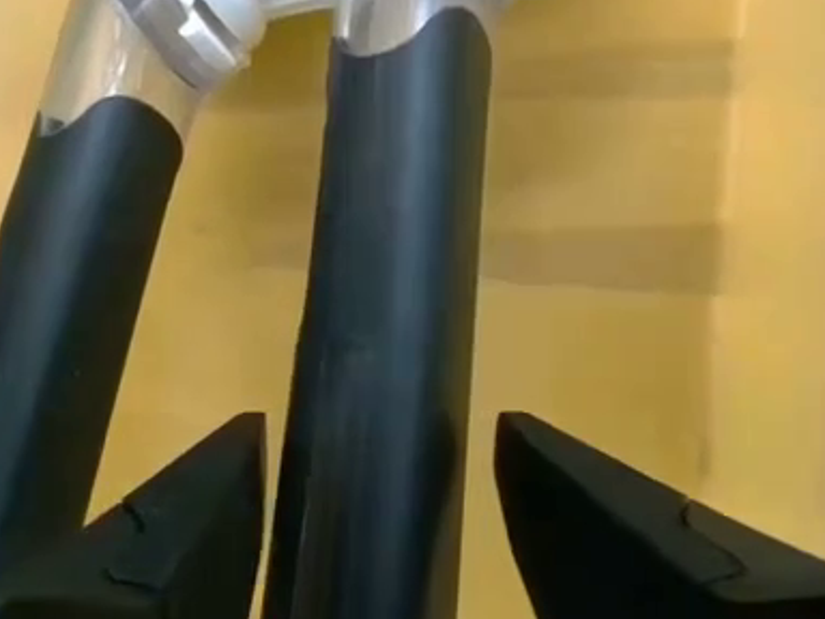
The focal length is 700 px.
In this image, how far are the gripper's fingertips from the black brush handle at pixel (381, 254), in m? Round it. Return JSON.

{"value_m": 0.03}

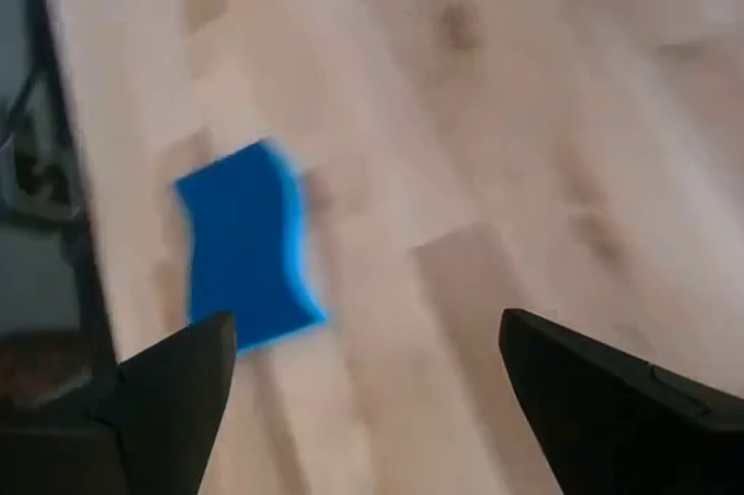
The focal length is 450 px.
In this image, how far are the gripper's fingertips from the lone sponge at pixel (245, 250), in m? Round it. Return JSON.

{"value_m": 0.14}

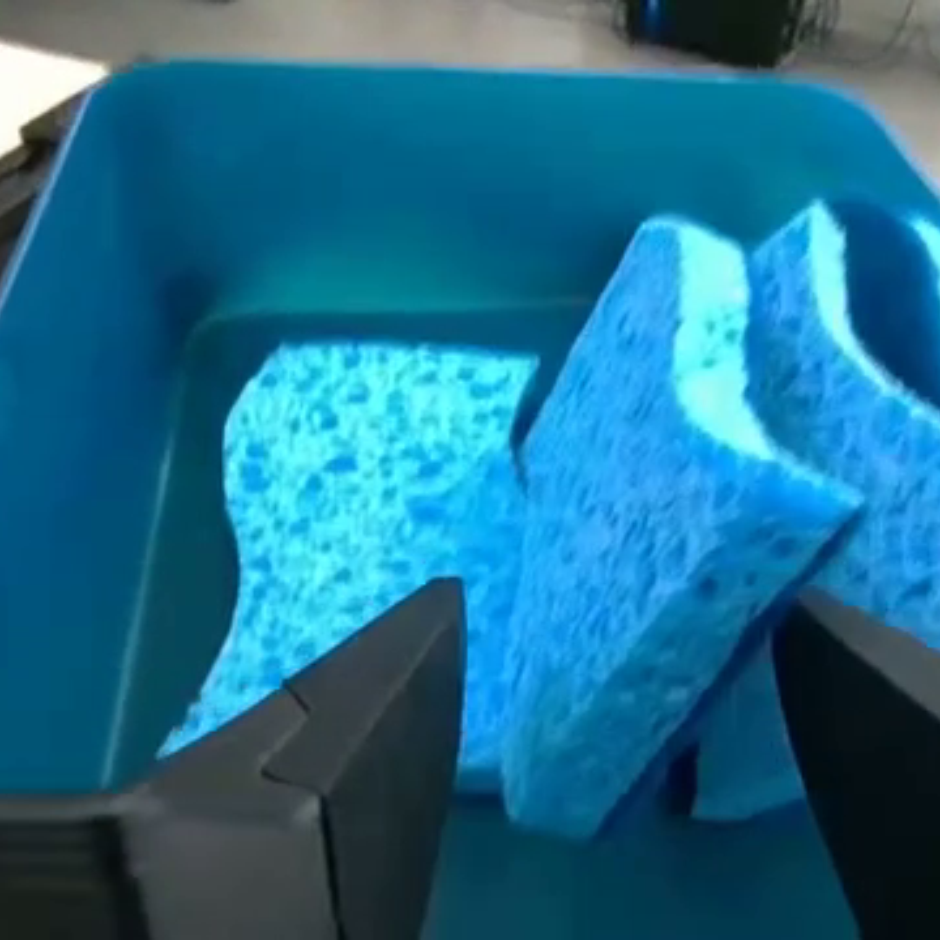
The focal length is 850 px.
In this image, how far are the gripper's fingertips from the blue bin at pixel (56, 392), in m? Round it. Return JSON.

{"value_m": 0.11}

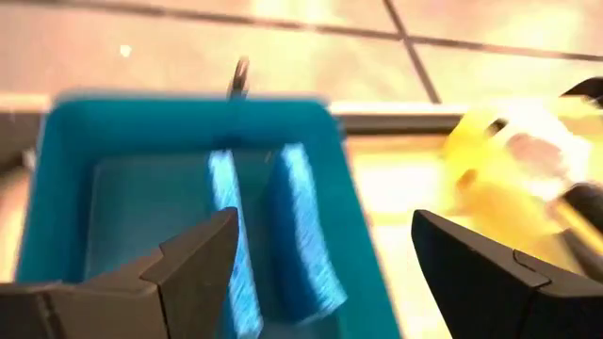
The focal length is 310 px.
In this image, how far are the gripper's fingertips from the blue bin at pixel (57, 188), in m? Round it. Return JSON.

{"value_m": 0.17}

